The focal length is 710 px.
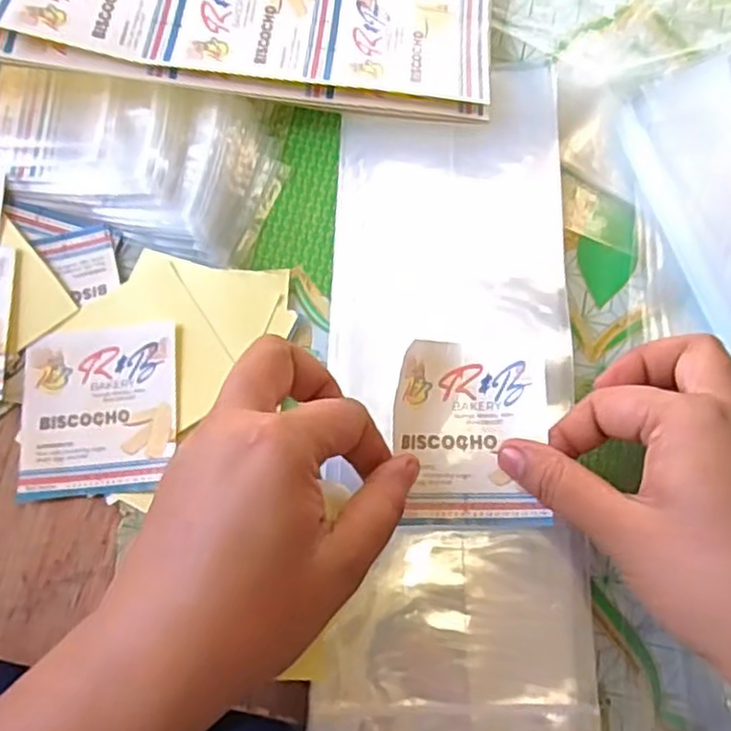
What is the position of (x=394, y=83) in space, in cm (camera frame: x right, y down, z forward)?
(1.4, -13.1, 33.1)

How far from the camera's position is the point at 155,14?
334mm

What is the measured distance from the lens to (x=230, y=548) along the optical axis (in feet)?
0.694

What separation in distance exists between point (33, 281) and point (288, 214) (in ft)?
0.400

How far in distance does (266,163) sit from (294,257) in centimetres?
5.1

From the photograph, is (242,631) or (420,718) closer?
(242,631)

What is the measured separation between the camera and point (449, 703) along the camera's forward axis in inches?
11.05

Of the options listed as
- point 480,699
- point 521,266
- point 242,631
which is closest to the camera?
point 242,631

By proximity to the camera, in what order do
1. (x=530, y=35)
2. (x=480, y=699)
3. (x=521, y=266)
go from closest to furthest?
(x=480, y=699)
(x=521, y=266)
(x=530, y=35)

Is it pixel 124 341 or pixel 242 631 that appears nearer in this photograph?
pixel 242 631

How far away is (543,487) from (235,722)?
19.4 centimetres

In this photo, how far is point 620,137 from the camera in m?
0.344

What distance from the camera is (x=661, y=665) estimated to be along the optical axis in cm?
29.6

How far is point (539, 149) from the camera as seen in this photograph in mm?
337

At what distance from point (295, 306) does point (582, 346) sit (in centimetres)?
13.6

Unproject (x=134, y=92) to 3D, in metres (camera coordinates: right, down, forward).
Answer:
(-0.111, -0.132, 0.346)

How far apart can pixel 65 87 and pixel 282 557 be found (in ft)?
0.857

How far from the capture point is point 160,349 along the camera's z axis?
324mm

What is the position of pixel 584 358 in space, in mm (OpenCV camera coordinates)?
(102, -3, 331)

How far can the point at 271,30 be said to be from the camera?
0.339m

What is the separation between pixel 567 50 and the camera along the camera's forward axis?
37.0cm

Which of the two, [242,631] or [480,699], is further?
[480,699]

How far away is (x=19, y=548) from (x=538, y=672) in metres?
0.221
